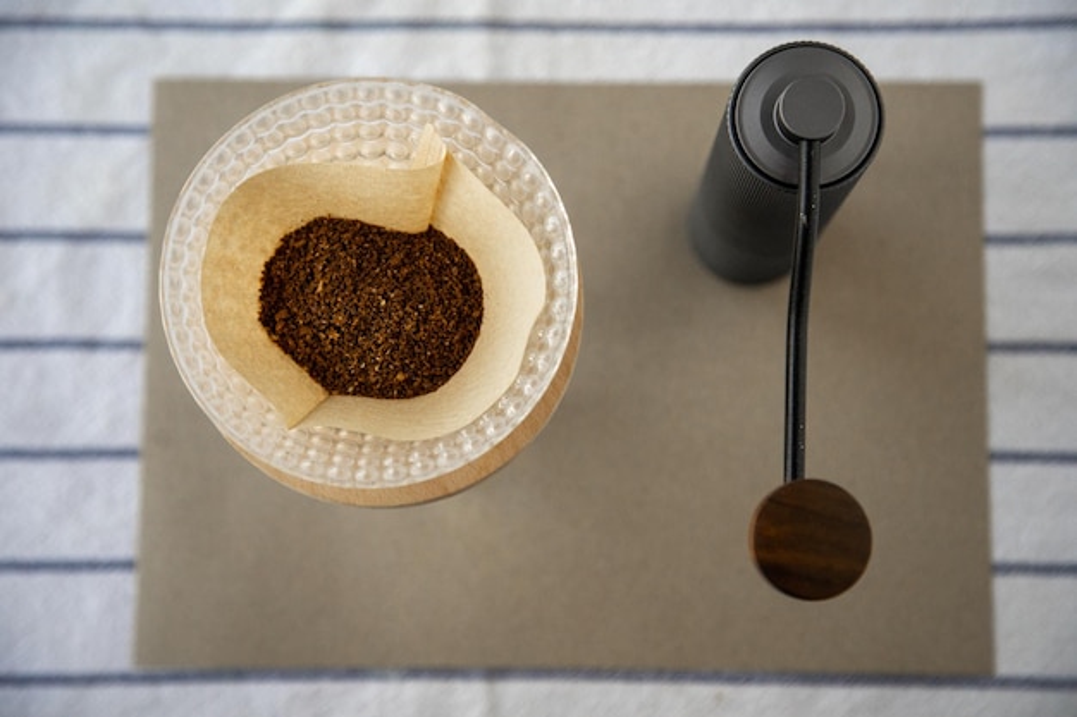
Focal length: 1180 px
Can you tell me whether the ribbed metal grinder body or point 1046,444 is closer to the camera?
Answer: ribbed metal grinder body
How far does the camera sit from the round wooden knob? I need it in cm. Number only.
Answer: 34.5
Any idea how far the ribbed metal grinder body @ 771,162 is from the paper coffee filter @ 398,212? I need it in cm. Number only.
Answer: 12.3
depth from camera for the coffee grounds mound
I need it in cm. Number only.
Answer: 39.4
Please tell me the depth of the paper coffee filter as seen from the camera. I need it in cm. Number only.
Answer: 39.5
